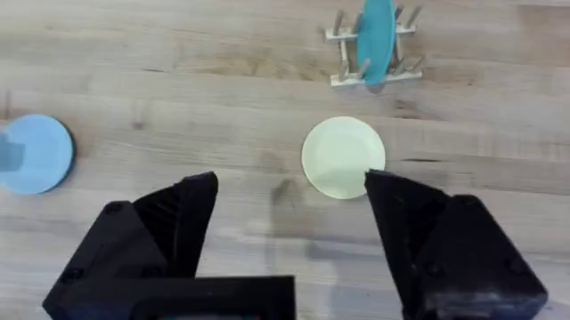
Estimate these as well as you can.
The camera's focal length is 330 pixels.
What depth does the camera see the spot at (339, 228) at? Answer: 44.8 cm
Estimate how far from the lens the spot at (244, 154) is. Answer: 46.2 cm
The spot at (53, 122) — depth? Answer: 46.7 cm
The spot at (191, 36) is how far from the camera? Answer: 48.3 cm
